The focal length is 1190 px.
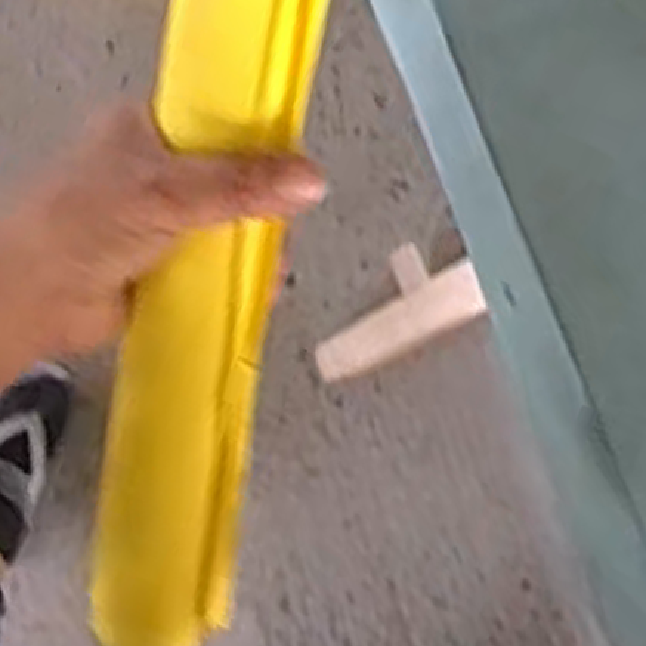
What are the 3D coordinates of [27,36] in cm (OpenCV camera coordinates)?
(-36.0, -34.9, 140.4)

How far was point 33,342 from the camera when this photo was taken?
393 mm

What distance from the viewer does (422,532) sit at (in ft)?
4.500

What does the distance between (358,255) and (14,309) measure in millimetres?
1044

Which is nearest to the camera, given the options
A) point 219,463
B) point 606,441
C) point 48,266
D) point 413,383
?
point 48,266

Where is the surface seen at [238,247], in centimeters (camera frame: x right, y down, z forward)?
(-2.8, -2.5, 39.9)

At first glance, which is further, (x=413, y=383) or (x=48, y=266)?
(x=413, y=383)

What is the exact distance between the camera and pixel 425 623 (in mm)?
1368

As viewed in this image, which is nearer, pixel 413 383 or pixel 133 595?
pixel 133 595

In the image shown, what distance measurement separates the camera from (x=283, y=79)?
38.7cm

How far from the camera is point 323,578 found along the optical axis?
1358mm

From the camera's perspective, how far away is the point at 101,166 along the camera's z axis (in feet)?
1.265

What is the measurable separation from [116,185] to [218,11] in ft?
0.217

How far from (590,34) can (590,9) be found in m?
0.013

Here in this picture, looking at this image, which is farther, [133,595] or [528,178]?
[528,178]

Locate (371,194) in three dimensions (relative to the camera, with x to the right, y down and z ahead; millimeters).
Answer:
(57, -152, 1408)

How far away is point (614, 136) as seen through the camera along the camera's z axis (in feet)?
1.782

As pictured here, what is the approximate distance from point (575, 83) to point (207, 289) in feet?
0.754

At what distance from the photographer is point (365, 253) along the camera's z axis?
1.413 meters

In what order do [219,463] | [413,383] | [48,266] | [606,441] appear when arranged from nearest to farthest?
1. [48,266]
2. [219,463]
3. [606,441]
4. [413,383]

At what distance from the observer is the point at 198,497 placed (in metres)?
0.428

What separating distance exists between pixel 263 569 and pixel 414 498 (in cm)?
18.8

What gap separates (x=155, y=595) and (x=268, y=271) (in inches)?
5.03
